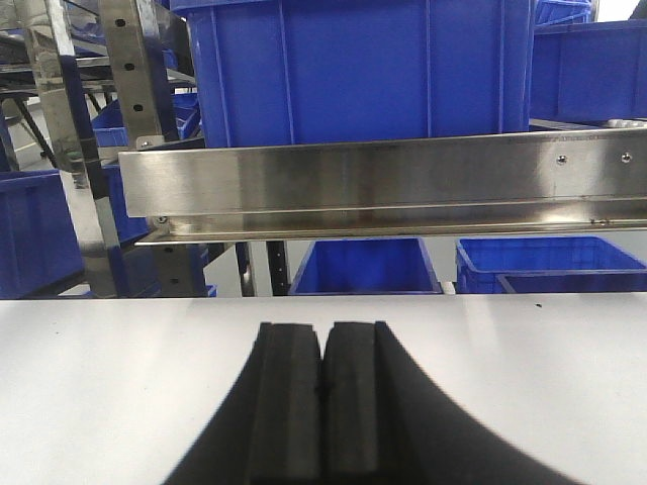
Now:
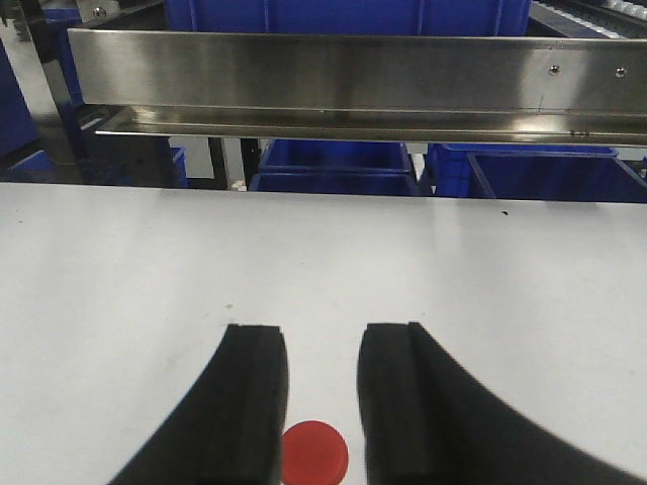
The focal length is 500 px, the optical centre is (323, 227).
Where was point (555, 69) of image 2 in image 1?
[562, 159]
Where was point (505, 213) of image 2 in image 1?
[539, 306]
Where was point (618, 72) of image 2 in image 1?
[623, 158]
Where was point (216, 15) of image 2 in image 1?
[248, 134]
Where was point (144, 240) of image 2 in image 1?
[174, 344]
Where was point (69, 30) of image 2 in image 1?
[120, 154]
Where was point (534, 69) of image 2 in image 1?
[542, 160]
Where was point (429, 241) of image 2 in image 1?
[462, 334]
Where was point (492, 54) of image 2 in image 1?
[500, 149]
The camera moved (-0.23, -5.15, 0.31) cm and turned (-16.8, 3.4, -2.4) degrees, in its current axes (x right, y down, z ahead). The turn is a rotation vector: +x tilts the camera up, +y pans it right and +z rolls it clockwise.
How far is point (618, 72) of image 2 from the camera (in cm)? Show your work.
Same point in image 1: (623, 158)
Lens distortion: small
Without the rotation = (623, 158) rotated by (16.8, -3.4, 2.4) degrees = (613, 16)
Disparity in y = 16 - 72 = -56 px
Pixels from centre = 16 - 227 = -211 px
Depth = (focal length * move down - pixels from centre * move ahead) / disparity = (500 * (-5.15) - (-211) * 0.31) / (-56) = (-2575 - (-65.41)) / (-56) = -2509.59 / (-56) = 44.8 cm
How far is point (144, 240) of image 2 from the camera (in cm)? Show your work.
Same point in image 1: (174, 344)
Lens distortion: small
Without the rotation = (174, 344) rotated by (16.8, -3.4, 2.4) degrees = (143, 189)
Disparity in y = 189 - 240 = -51 px
Pixels from centre = 189 - 227 = -38 px
Depth = (focal length * move down - pixels from centre * move ahead) / disparity = (500 * (-5.15) - (-38) * 0.31) / (-51) = (-2575 - (-11.78)) / (-51) = -2563.22 / (-51) = 50.3 cm
